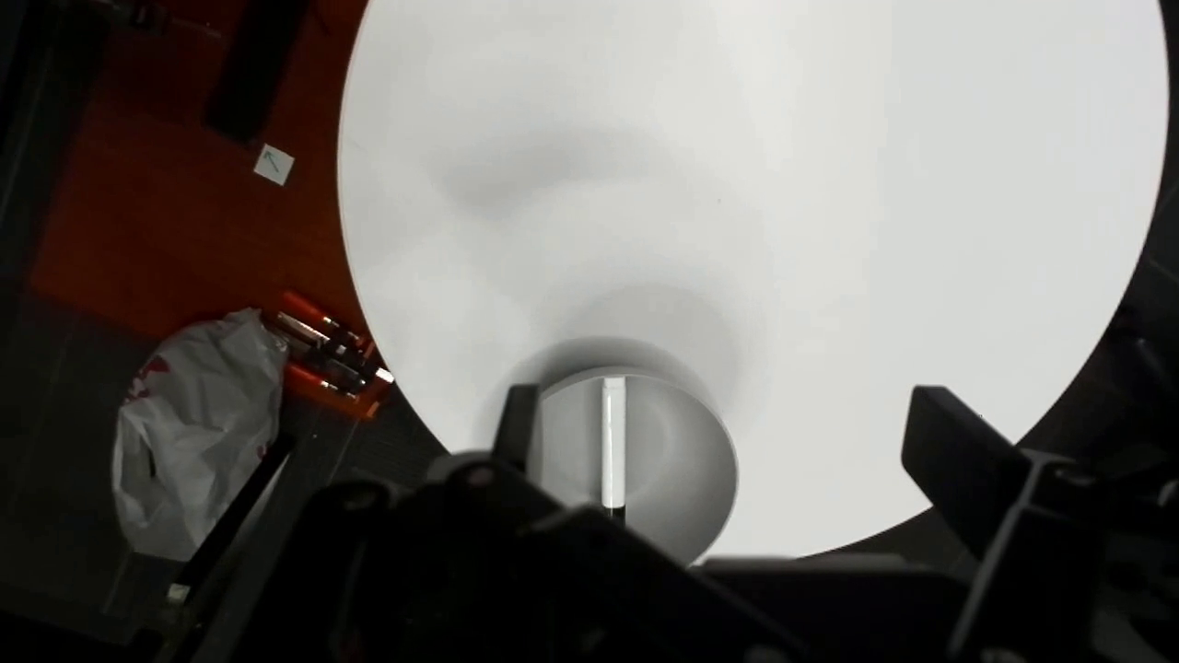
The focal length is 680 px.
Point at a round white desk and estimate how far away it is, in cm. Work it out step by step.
Pixel: (921, 230)
Endpoints: (353, 277), (1131, 277)
Size in the image = 1131 - 353 = 778 px
Physical size ≈ 59.8 cm
Depth = focal length * physical size / size in the image = 680 * 59.8 / 778 = 52.3 cm
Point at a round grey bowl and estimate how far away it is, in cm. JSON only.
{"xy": [682, 459], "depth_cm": 52.8}
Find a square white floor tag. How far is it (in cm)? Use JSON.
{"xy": [273, 164], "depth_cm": 116.0}
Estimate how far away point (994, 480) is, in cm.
12.6
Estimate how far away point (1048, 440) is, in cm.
150.6
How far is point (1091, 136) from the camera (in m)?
0.50
